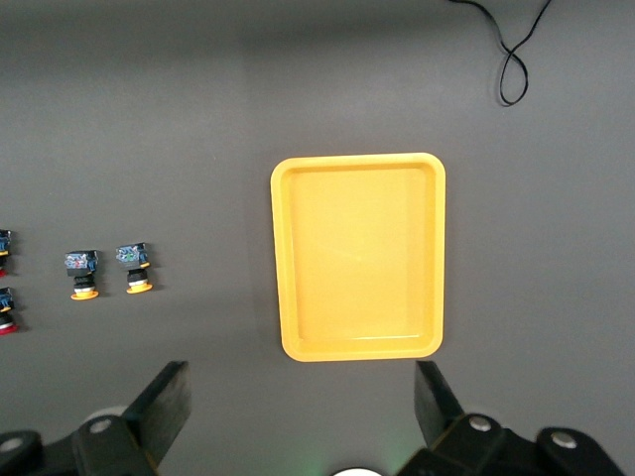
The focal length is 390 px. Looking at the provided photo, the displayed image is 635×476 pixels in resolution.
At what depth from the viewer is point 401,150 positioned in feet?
1.98

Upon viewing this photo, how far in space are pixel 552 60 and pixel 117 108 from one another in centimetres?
67.2

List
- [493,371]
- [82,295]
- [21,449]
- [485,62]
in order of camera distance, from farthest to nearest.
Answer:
[493,371], [82,295], [485,62], [21,449]

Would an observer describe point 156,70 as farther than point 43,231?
No

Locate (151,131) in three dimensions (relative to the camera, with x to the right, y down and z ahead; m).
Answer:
(-0.267, -0.171, 0.603)

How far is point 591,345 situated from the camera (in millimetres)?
663

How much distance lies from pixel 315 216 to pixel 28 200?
0.47 meters

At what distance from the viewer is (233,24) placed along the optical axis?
1.873ft

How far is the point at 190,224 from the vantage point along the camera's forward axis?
63.2 cm

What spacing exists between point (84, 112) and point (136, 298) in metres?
0.31

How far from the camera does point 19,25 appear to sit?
57.5 centimetres

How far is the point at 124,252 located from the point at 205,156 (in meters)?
0.20

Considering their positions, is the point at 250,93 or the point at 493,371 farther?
the point at 493,371

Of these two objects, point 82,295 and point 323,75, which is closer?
point 323,75

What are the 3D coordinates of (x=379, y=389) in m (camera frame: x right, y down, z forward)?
(0.106, 0.268, 0.684)

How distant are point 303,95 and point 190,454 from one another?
676 mm

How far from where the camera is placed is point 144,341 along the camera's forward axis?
673mm

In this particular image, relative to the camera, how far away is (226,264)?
643 mm

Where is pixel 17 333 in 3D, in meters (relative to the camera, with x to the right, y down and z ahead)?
(-0.536, 0.167, 0.673)

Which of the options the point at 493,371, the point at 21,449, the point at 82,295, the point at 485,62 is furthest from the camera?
the point at 493,371

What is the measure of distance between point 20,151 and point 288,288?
19.07 inches

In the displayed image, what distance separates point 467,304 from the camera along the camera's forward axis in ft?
2.14

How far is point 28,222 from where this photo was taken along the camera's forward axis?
2.082 feet
